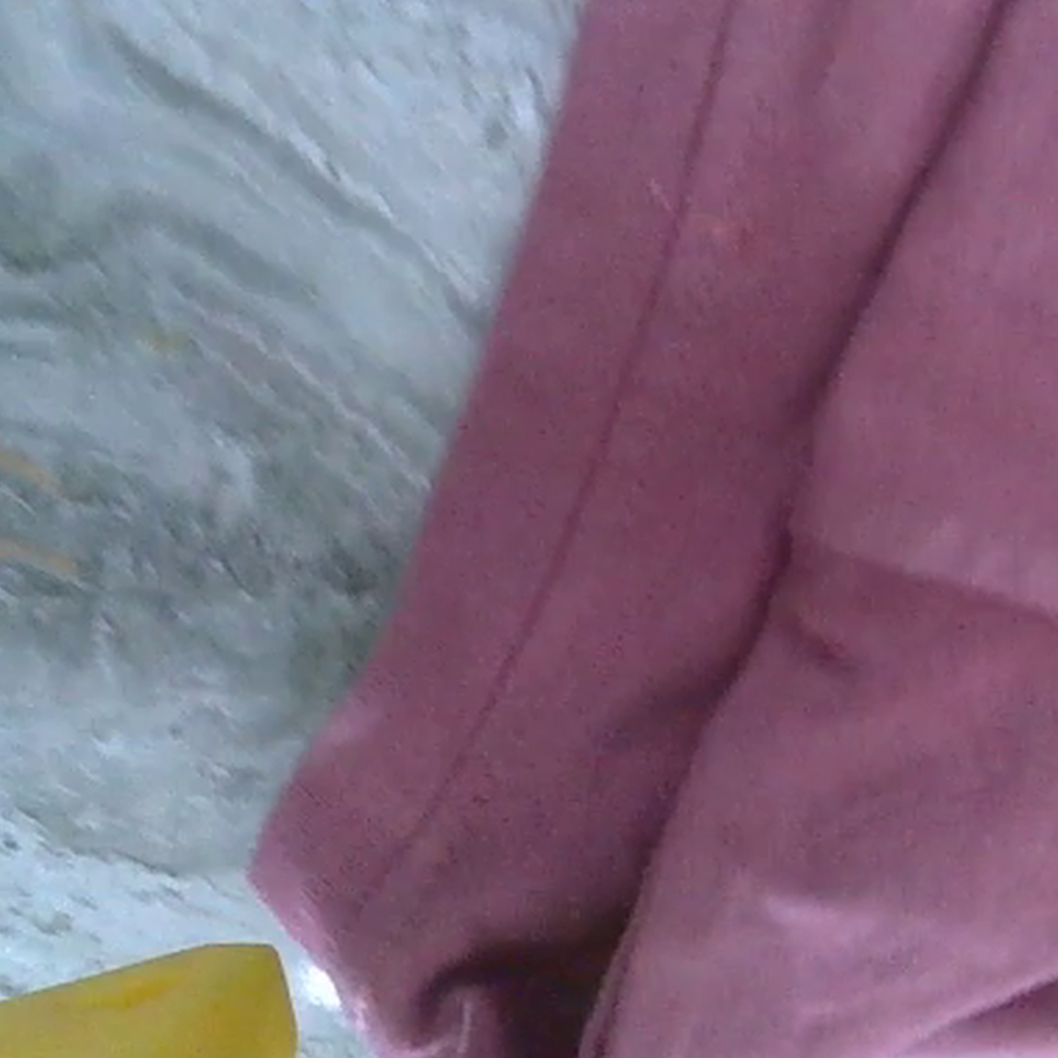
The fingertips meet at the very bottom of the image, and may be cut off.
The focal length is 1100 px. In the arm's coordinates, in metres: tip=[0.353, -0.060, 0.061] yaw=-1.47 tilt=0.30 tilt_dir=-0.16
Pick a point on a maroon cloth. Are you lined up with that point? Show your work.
Maroon cloth: at (992, 561)
Where the gripper would land: (684, 854)
Offset right in the picture ≈ 0.038 m
Offset up in the picture ≈ 0.033 m
Picture right, in the arm's axes = (cos(yaw), sin(yaw)) = (cos(-1.47), sin(-1.47)) = (0.101, -0.995)
Picture up, in the arm's axes = (-sin(yaw), cos(yaw)) = (0.995, 0.101)
Move = offset right × picture right + offset up × picture up = 0.038 × (0.101, -0.995) + 0.033 × (0.995, 0.101) = (0.037, -0.034) m
Goal = tip + move = (0.353, -0.060) + (0.037, -0.034) = (0.390, -0.094) m
Distance to move = √(0.037² + (-0.034)²) = 0.050 m
Lined up (within 0.02 m)? 0.050 ≥ 0.02, so no
